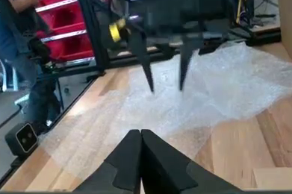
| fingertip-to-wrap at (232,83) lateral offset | Right: 21.3 cm |
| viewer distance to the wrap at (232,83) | 48.3 cm |
